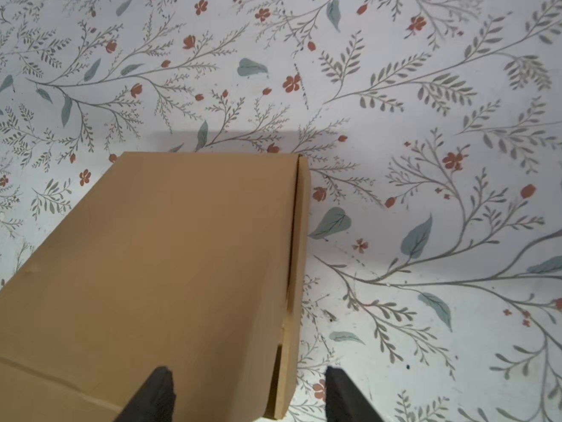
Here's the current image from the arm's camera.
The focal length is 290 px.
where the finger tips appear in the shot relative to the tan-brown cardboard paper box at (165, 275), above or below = below
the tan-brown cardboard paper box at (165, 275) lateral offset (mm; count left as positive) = +45
